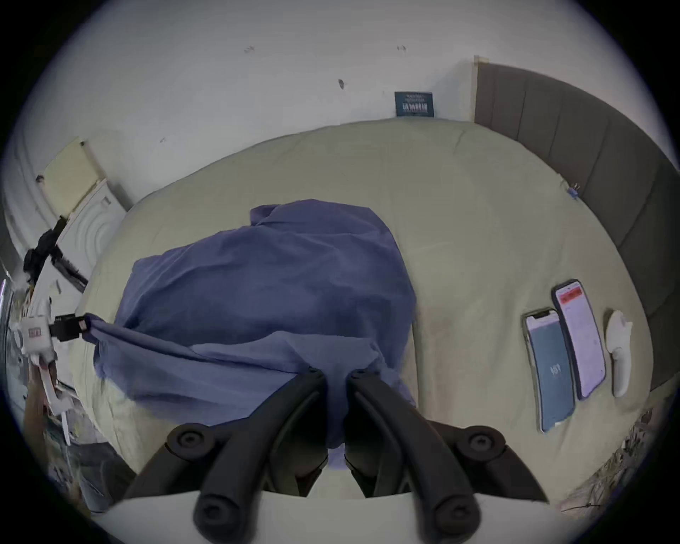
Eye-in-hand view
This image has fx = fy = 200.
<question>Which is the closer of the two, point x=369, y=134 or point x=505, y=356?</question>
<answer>point x=505, y=356</answer>
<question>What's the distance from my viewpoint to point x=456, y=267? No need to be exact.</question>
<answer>226 mm</answer>
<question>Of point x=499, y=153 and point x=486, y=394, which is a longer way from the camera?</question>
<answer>point x=499, y=153</answer>
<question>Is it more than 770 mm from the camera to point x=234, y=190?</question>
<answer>no</answer>
